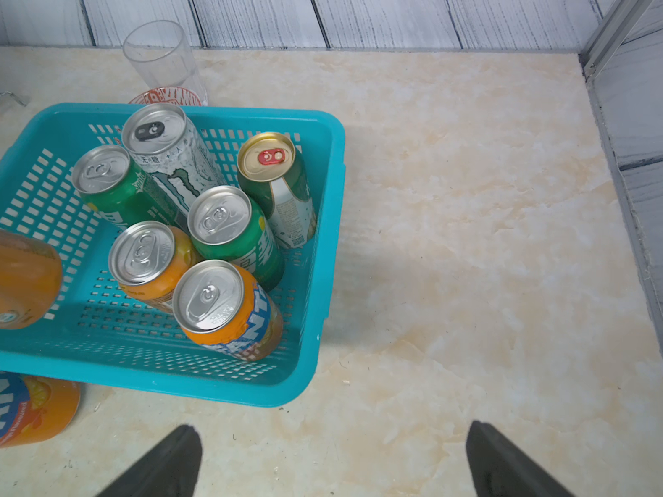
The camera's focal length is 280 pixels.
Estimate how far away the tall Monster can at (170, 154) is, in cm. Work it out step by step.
Actual size ≈ 5.1 cm
Opposite edges: (148, 172), (198, 133)
Size in pixels = sqrt((198 - 148)^2 + (172 - 133)^2) = 63 px
Distance = focal length * actual size / size in pixels = 280 * 5.1 / 63 = 22.7 cm
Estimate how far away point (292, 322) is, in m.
0.310
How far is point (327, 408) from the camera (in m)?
0.280
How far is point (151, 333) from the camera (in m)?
0.316
